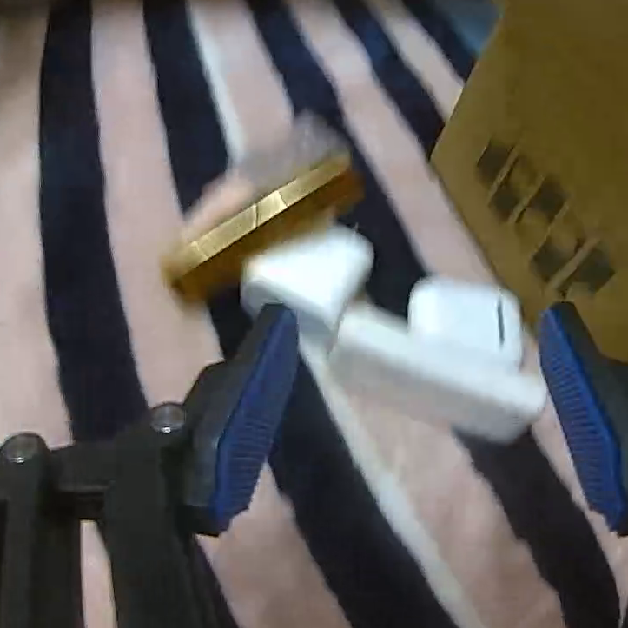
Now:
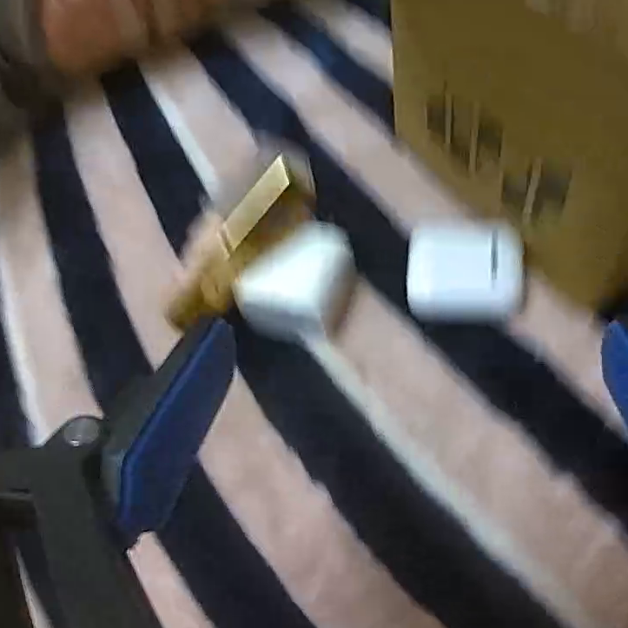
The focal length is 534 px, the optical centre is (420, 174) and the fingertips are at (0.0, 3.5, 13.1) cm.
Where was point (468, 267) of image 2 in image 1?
[474, 317]
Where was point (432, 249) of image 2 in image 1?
[444, 289]
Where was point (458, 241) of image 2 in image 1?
[469, 288]
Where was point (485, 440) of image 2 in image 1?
[457, 491]
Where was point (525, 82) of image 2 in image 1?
[615, 167]
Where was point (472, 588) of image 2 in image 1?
out of view
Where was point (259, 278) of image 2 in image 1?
[269, 263]
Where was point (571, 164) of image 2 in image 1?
[626, 254]
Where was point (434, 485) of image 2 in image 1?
[399, 523]
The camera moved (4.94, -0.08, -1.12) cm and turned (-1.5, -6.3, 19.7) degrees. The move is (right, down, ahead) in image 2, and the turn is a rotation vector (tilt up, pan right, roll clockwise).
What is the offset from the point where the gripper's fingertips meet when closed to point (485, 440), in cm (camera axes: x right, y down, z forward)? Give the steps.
Match in image 1: (457, 491)
Lens distortion: too large to triangulate
Depth by eye ≈ 19.4 cm
Right of the camera ≈ 2.6 cm
Down from the camera ≈ 10.7 cm
From the fingertips = (right, down, depth) - fingertips = (2.6, 10.7, 19.4) - (0.0, 3.5, 13.1) = (2.6, 7.2, 6.3) cm
Is that point where the fingertips would close? no
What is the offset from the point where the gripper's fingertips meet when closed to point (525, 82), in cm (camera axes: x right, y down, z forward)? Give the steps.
Match in image 1: (615, 167)
Lens distortion: small
With the camera's turn undone = (615, 167) rotated by (1.5, 6.3, -19.7) degrees = (667, 74)
Shift in x = 667 - 525 = 142 px
Pixels from centre = 667 - 420 = 247 px
Depth = (focal length · move right - pixels from centre · move ahead) / shift = (534 · 4.94 - 247 · (-1.12)) / 142 = (2637.96 - (-276.64)) / 142 = 2914.6 / 142 = 20.5 cm
Right of the camera = (x - centre x) · depth / focal length = (525 - 420) · 20.5 / 534 = 4.0 cm
Down from the camera = (y - centre y) · depth / focal length = (82 - 174) · 20.5 / 534 = -3.5 cm
From the fingertips = (right, down, depth) - fingertips = (4.0, -3.5, 20.5) - (0.0, 3.5, 13.1) = (4.0, -7.0, 7.4) cm
Is that point where the fingertips would close? no
